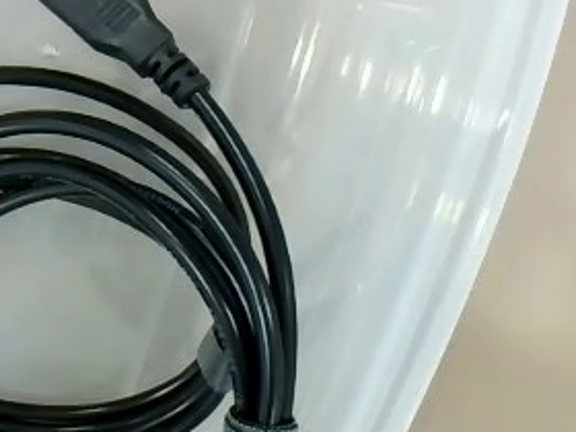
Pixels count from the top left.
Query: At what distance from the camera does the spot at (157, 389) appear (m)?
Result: 0.253 m or so.
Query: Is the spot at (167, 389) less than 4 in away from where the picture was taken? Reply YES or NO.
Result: NO
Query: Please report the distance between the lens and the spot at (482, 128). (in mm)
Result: Estimated at 156 mm.
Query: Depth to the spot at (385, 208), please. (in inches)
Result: Depth: 7.6 in.
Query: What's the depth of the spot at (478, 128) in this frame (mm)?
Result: Somewhere near 157 mm.
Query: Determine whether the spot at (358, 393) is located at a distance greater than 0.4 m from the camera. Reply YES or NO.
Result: NO
